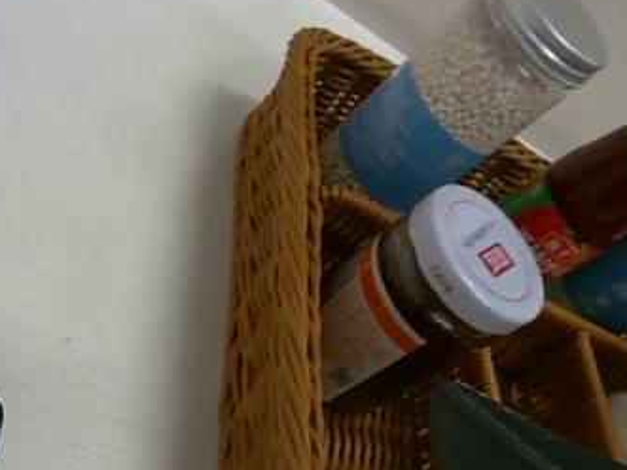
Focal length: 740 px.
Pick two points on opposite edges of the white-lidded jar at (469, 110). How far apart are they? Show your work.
True size: about 5.3 cm
Edges: (417, 54), (500, 143)
Apparent size = sqrt((500 - 417)^2 + (143 - 54)^2) = 122 px
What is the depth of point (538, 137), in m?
0.659
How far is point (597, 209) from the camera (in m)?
0.355
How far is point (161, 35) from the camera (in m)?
0.412
